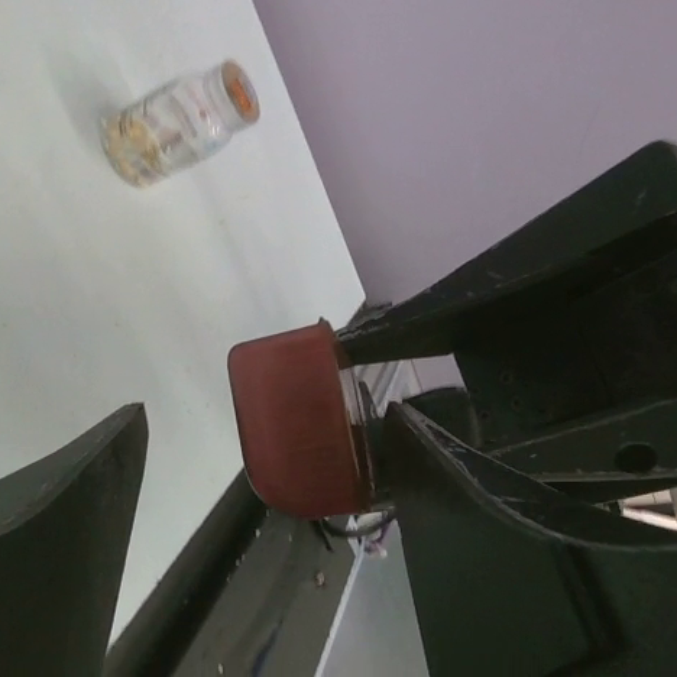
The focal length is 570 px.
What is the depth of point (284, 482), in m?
0.118
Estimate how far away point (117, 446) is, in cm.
11.8
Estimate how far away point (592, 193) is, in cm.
16.6
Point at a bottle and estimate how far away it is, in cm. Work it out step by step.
Pixel: (188, 119)
Endpoints: (109, 159), (252, 88)
Apparent span = sqrt((252 - 109)^2 + (159 - 88)^2) = 160 px
Real span ≈ 10.3 cm
Depth = focal length * real span / apparent span = 570 * 10.3 / 160 = 36.7 cm
